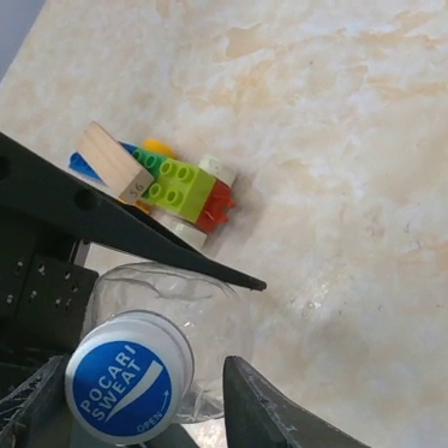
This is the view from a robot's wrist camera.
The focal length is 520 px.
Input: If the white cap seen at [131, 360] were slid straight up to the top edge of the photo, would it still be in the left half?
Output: yes
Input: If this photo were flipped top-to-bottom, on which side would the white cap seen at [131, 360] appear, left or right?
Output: left
